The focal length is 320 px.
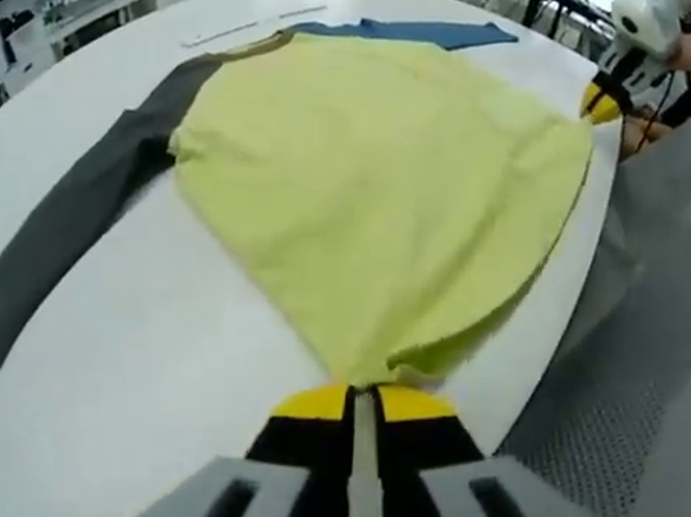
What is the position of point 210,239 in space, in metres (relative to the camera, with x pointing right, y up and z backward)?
(-0.084, 0.011, -0.187)

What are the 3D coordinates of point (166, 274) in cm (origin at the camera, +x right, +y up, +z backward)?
(-10.8, -1.0, -17.2)

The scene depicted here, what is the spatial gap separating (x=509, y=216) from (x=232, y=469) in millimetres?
212

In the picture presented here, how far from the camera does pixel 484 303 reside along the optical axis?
16.3cm

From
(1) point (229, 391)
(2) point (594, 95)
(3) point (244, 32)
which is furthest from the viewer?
(3) point (244, 32)

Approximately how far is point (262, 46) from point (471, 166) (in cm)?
31.8

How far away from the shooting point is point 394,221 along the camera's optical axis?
190mm

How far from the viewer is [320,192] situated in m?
0.203

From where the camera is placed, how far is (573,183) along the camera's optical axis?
0.225 meters

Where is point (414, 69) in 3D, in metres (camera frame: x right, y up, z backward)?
(0.078, 0.218, -0.317)

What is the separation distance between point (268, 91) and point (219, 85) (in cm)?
6.3

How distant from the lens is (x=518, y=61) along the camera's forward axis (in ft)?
1.275

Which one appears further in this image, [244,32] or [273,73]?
[244,32]

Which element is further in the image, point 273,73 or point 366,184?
point 273,73

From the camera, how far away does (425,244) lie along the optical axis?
180mm

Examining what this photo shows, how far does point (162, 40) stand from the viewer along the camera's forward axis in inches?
16.96

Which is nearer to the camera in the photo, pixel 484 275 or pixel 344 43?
pixel 484 275

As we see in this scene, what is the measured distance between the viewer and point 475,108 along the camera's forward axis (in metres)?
0.278

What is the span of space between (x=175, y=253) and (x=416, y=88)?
10.59 inches

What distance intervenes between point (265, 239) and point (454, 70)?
313 millimetres

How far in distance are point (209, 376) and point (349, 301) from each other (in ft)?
0.269

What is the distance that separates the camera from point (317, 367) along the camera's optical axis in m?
0.149

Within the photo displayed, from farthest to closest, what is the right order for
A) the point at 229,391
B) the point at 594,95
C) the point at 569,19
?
the point at 569,19 → the point at 594,95 → the point at 229,391
